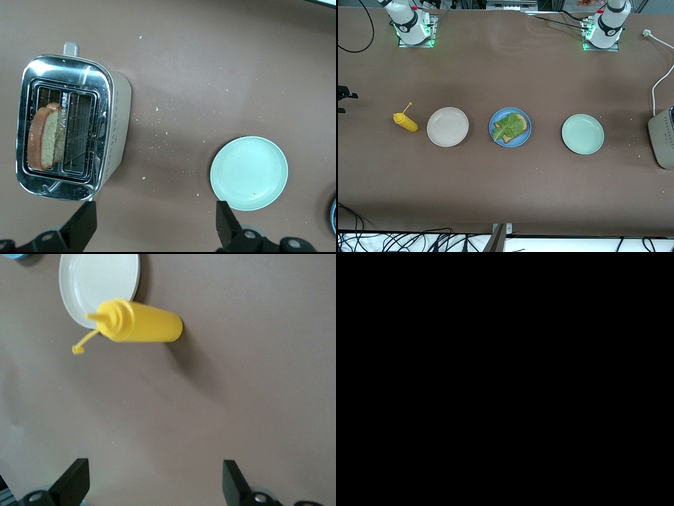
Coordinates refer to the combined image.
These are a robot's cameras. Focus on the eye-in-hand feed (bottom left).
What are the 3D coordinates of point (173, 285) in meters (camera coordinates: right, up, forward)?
(0.010, 0.153, 0.367)

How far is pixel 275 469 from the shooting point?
323mm

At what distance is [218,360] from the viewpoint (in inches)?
13.61

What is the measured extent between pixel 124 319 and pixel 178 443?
245mm

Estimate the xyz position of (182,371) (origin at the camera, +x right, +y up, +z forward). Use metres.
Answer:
(0.024, 0.015, 0.379)

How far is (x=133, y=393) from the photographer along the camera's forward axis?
17.16 inches

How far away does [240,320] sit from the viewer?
12.73 inches

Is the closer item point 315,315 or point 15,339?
point 315,315

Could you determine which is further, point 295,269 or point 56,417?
point 56,417

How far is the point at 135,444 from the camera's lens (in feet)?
1.482

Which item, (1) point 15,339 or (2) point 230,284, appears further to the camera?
(1) point 15,339

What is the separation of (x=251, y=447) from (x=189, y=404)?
0.380 feet

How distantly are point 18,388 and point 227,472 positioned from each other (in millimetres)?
666

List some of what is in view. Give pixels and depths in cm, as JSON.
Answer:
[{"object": "yellow squeeze bottle", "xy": [139, 321], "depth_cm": 25.9}, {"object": "beige-white plate", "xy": [98, 274], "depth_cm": 43.5}]

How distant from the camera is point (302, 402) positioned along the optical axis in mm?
297

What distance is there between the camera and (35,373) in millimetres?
584

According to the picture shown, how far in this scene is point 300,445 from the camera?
30.4 centimetres

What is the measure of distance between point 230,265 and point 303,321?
0.126 m
